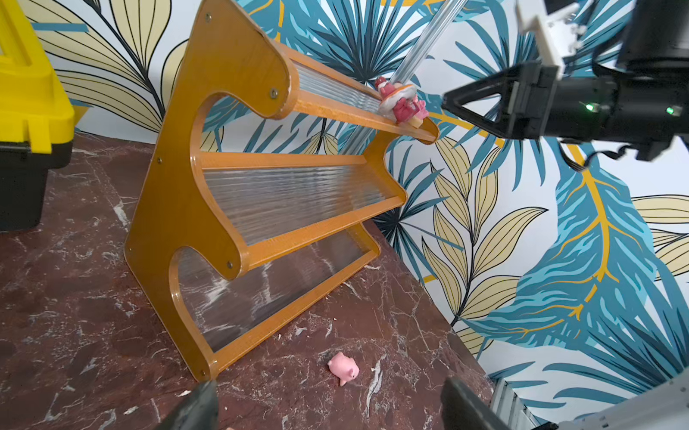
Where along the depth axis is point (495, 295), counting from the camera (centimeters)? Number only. 74.7
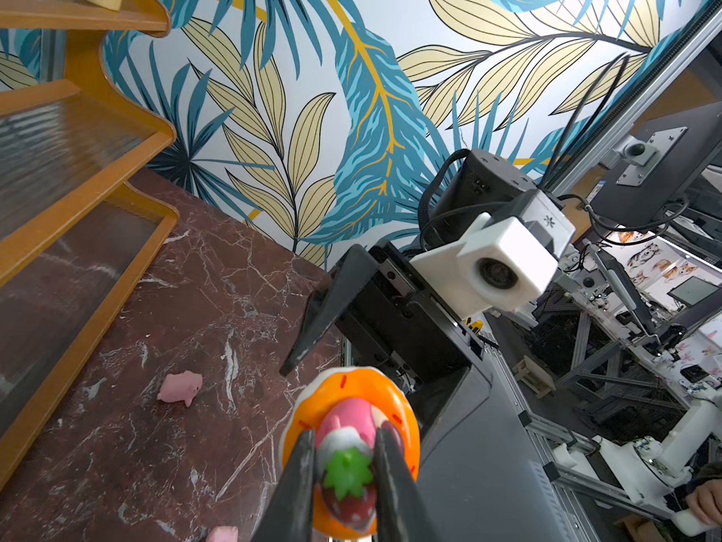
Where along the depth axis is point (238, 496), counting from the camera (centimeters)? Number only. 32.9
